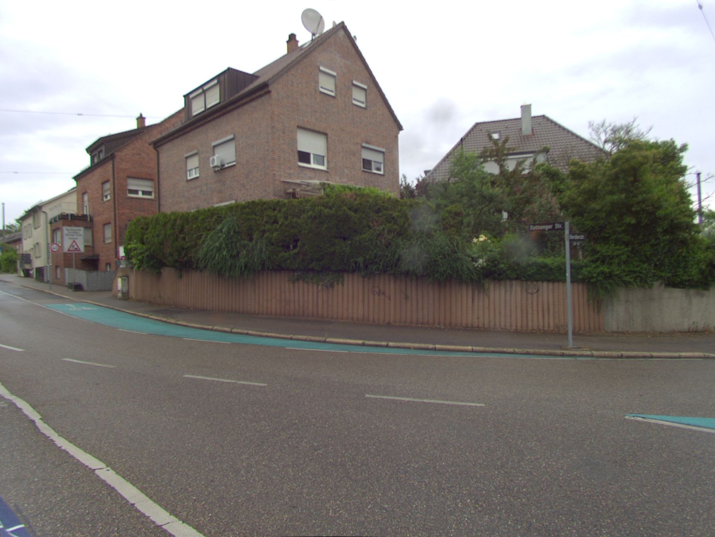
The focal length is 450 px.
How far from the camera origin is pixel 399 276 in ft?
47.6

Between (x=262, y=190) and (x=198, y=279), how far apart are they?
173 inches

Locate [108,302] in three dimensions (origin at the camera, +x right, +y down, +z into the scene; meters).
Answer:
(-12.21, 1.60, 21.24)

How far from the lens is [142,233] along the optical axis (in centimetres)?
1894

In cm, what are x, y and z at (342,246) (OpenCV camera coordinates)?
(-49, -69, 1438)

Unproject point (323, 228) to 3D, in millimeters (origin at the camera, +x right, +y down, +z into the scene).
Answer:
(-1112, -1251, 14442)

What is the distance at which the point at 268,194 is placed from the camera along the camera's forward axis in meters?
18.0

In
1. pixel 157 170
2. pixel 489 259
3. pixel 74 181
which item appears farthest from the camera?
pixel 74 181

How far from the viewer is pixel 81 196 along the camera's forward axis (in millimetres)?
34292

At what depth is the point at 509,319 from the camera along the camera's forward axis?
1447 centimetres

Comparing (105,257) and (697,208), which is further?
(105,257)

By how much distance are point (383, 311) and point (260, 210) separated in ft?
17.7

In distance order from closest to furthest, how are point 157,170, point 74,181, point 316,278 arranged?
point 316,278 < point 157,170 < point 74,181

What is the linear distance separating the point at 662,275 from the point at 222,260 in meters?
14.8

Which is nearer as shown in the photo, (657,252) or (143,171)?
(657,252)

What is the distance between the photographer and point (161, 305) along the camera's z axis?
18.8 metres

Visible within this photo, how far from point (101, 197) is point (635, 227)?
104 ft

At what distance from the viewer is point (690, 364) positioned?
9.15 metres

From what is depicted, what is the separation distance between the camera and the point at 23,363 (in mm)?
7470

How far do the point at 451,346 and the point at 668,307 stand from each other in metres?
9.62

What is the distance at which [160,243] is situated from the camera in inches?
696

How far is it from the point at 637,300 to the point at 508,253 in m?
4.62

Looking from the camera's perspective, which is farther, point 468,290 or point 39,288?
point 39,288
